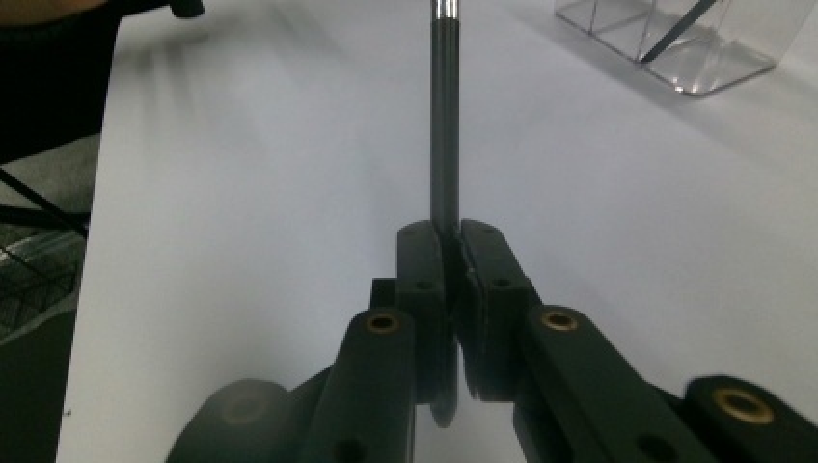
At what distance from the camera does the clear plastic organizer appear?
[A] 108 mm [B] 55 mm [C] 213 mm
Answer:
C
